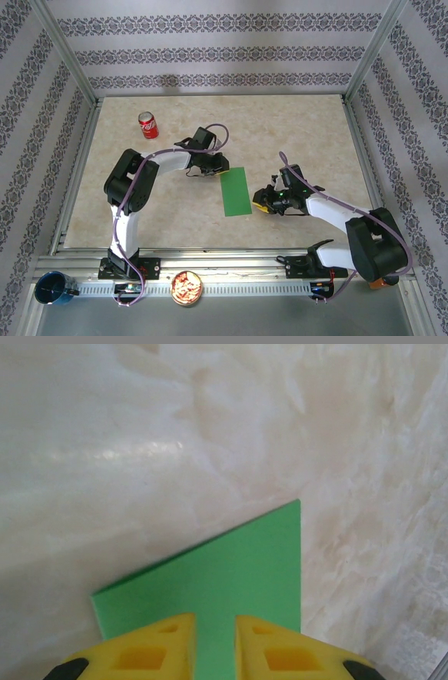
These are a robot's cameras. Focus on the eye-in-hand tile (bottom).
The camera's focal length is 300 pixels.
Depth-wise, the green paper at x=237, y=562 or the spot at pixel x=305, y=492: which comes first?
Depth-wise, of the green paper at x=237, y=562 and the spot at pixel x=305, y=492, the nearer is the green paper at x=237, y=562.

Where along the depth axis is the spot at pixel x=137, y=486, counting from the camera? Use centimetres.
Looking through the camera, the spot at pixel x=137, y=486 is about 8.9 centimetres away.

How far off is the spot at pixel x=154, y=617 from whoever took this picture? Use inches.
In camera coordinates, the spot at pixel x=154, y=617 has a depth of 4.0 inches.

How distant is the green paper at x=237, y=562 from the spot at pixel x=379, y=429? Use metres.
In the real scene, the spot at pixel x=379, y=429 and the green paper at x=237, y=562 are separated by 0.121 metres, point to point.

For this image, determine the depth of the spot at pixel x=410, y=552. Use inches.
Measured from the camera, the spot at pixel x=410, y=552 is 10.3 inches away.

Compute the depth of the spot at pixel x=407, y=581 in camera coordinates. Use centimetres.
In this image, the depth of the spot at pixel x=407, y=581 is roughly 27.5 centimetres.

